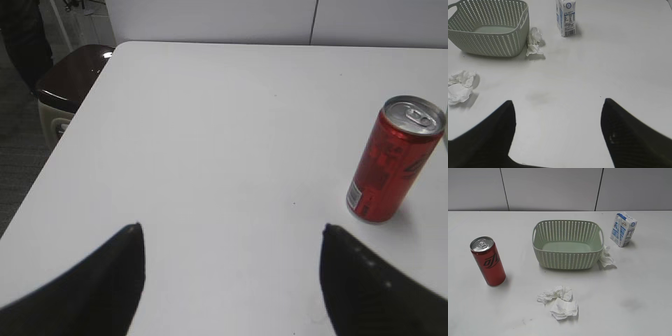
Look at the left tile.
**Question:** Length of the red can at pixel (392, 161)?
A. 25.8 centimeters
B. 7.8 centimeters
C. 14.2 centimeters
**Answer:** C

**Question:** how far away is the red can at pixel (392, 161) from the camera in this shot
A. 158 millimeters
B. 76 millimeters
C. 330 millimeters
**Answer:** C

